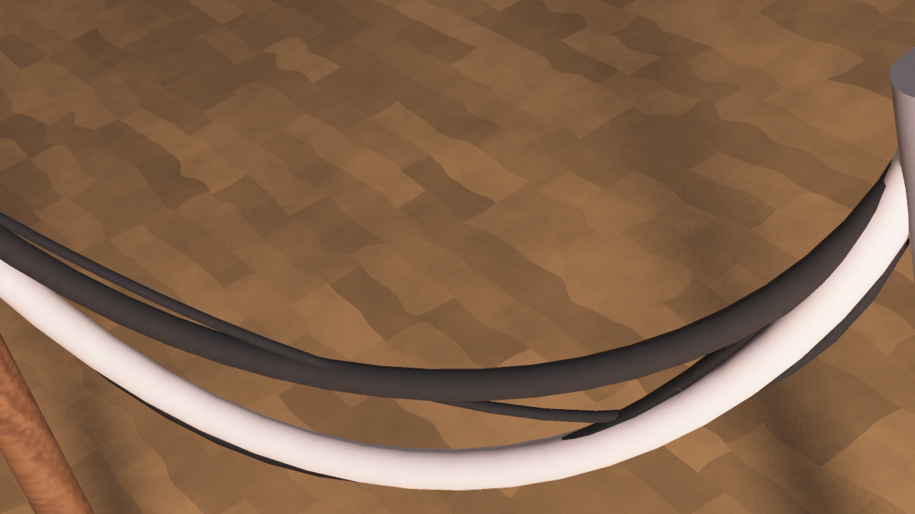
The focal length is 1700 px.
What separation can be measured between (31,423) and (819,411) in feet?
1.38

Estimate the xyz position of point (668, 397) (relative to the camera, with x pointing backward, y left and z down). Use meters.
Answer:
(-0.447, -0.055, 0.037)

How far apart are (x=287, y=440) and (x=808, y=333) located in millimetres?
176

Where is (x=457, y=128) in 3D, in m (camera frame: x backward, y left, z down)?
(-1.140, 0.000, -0.086)

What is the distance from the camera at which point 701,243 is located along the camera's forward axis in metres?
0.97

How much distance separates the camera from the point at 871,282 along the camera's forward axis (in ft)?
1.30

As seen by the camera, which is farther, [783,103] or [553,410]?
[783,103]

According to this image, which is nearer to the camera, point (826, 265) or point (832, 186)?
point (826, 265)

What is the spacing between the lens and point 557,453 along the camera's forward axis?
47.3 centimetres

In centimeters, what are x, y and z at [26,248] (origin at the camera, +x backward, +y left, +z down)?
(-50.6, 12.8, -0.3)

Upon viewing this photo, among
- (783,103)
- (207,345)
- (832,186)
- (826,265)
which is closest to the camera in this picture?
(826,265)

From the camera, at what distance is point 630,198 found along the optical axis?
40.27 inches

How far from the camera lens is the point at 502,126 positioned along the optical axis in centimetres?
112.7

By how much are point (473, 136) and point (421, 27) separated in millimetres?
176

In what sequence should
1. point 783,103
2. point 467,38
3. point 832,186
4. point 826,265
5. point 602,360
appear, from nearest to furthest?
1. point 826,265
2. point 602,360
3. point 832,186
4. point 783,103
5. point 467,38

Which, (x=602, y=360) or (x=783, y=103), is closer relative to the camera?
(x=602, y=360)

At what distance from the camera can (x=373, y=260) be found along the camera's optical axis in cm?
103.8

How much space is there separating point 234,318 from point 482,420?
20.5 centimetres

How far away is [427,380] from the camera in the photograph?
1.561ft

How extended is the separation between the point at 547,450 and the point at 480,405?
2.3cm

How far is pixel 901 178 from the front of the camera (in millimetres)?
374

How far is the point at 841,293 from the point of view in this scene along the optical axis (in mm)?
399
